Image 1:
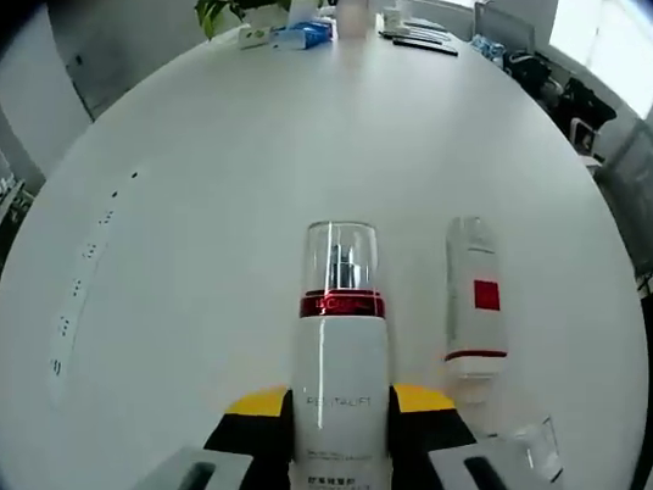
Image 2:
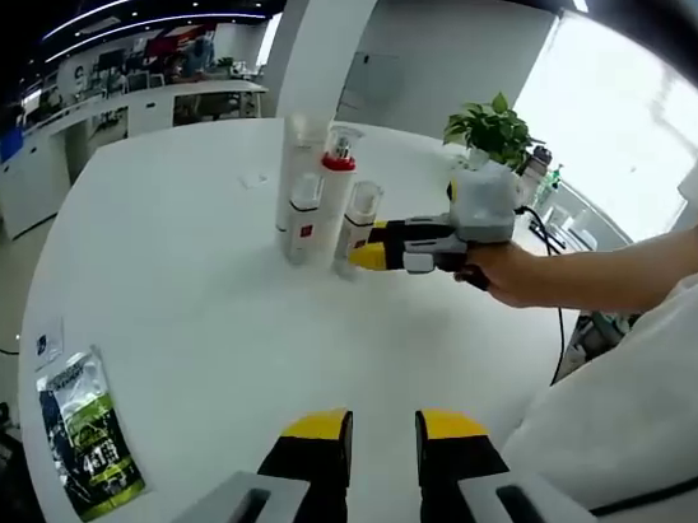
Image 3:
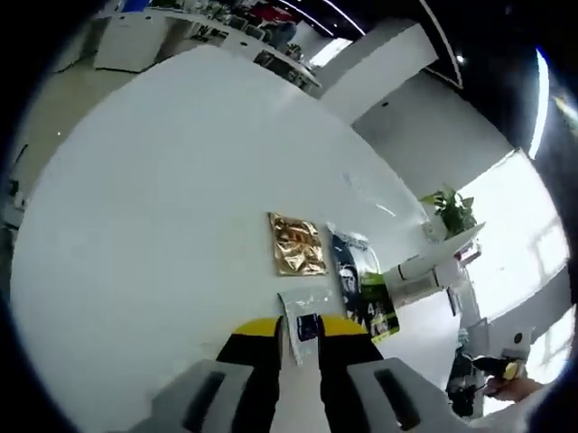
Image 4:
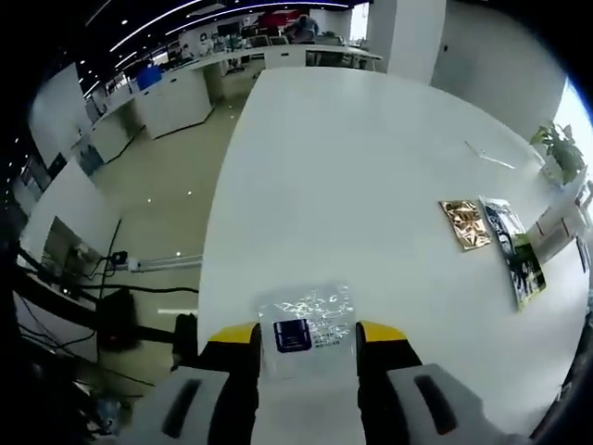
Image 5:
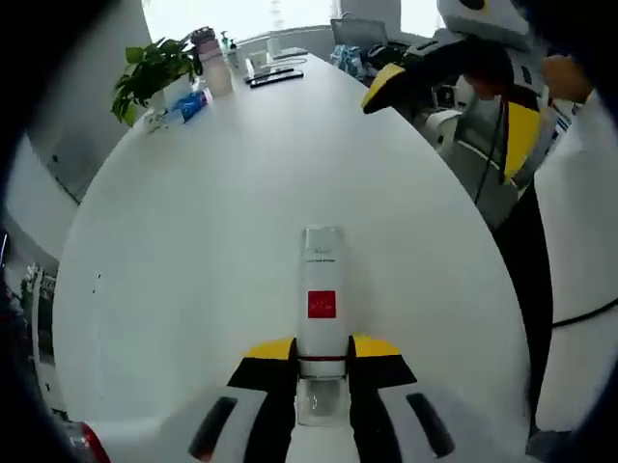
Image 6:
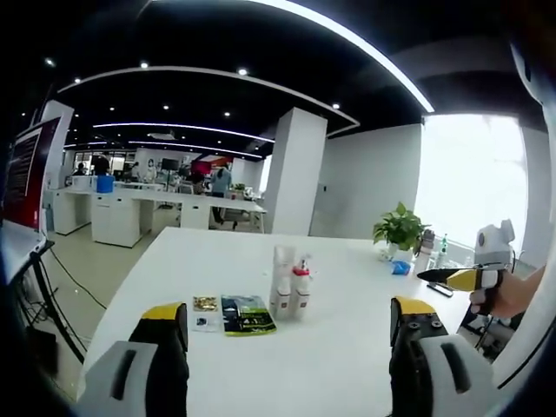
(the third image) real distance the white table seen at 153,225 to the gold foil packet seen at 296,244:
0.13m.
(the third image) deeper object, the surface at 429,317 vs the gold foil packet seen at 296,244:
The surface at 429,317.
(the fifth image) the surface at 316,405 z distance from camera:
0.12m.
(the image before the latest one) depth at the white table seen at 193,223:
0.21m.
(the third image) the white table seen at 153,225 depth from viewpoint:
0.10m.
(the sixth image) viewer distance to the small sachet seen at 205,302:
0.41m.
